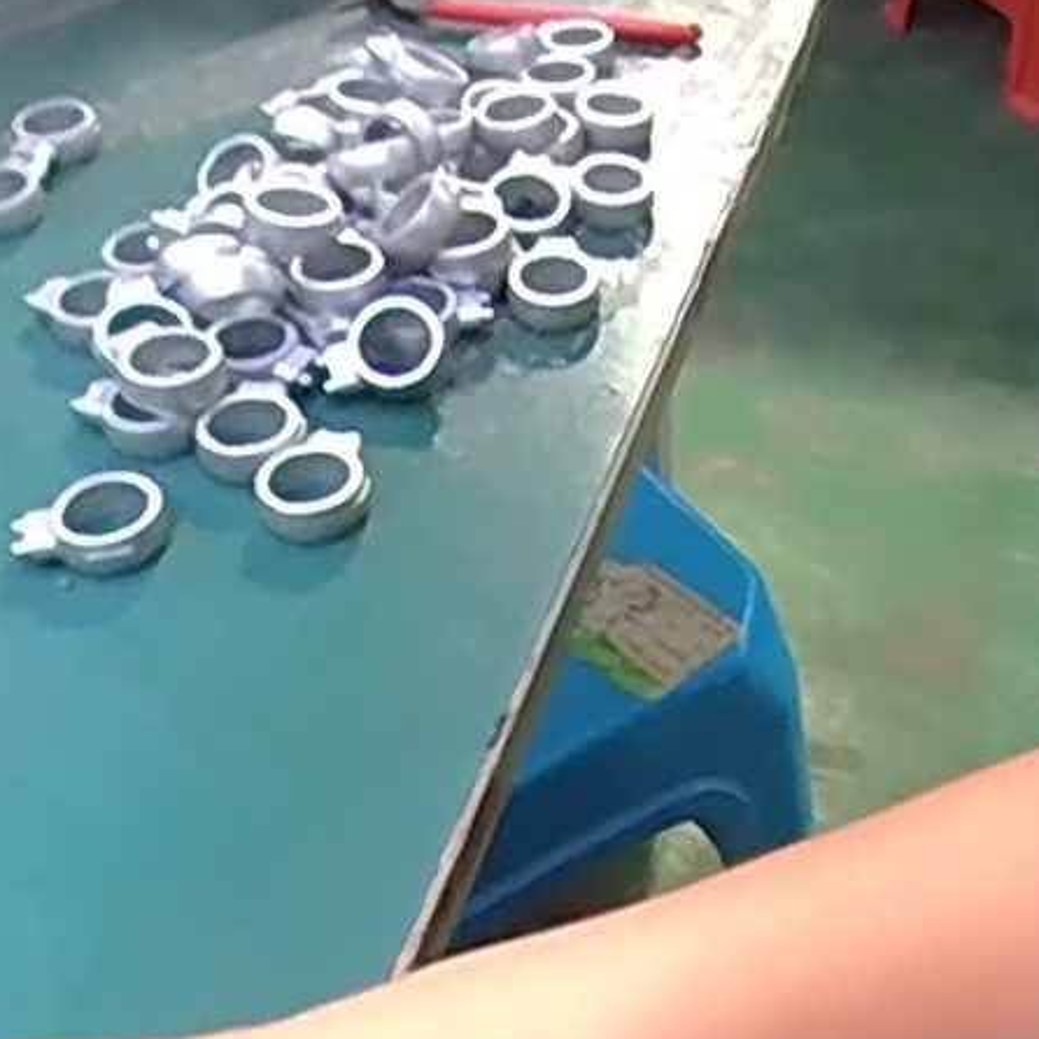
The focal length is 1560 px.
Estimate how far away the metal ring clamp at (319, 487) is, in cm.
37.9
